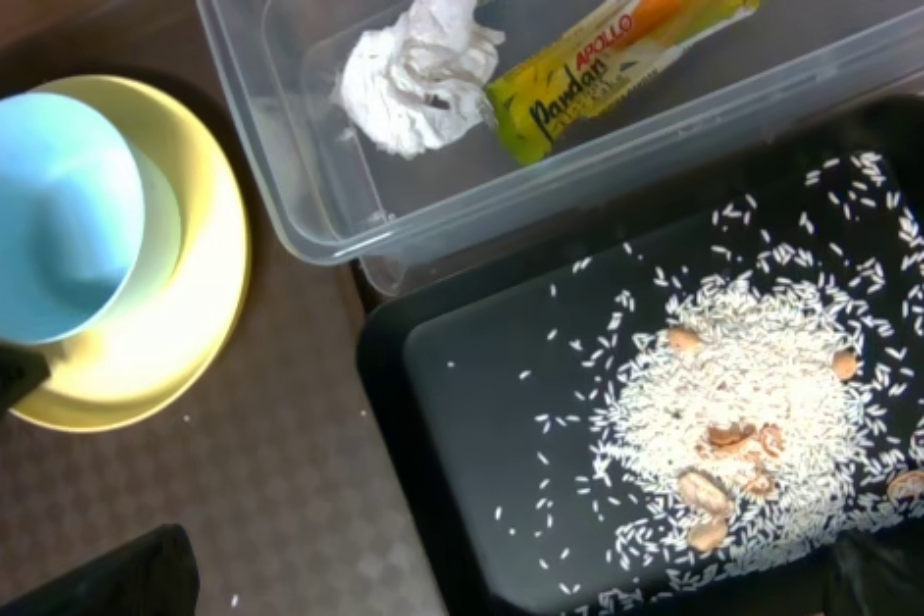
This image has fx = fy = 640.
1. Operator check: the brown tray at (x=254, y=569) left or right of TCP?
left
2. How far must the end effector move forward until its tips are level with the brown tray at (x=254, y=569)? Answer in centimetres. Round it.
about 18 centimetres
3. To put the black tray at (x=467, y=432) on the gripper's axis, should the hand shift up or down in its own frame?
down
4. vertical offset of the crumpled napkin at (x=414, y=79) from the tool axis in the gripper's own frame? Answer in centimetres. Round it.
6 centimetres up
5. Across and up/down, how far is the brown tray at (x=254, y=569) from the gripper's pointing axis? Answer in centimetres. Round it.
13 centimetres left; 17 centimetres down
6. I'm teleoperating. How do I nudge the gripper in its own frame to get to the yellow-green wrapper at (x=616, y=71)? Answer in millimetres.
50 millimetres right; 67 millimetres up; 241 millimetres forward
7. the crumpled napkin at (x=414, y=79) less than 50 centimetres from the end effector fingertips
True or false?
true
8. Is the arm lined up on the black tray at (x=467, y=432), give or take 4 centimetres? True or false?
false
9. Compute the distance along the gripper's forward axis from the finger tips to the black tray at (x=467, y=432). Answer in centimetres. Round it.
about 20 centimetres
